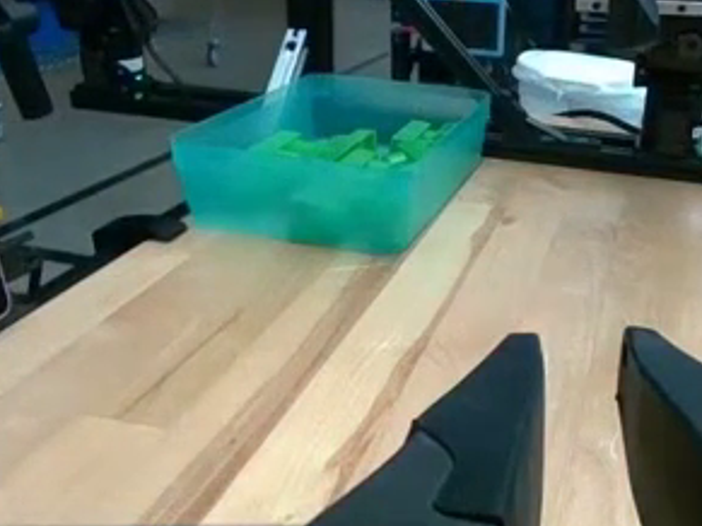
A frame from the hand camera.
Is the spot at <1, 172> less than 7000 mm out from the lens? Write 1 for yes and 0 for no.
1
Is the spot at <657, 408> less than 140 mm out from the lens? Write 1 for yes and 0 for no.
1
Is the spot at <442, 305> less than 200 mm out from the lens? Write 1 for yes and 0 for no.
0
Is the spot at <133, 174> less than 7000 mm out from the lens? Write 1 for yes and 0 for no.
1
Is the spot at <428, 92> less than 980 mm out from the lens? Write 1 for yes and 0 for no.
1
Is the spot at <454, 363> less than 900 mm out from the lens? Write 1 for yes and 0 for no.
1
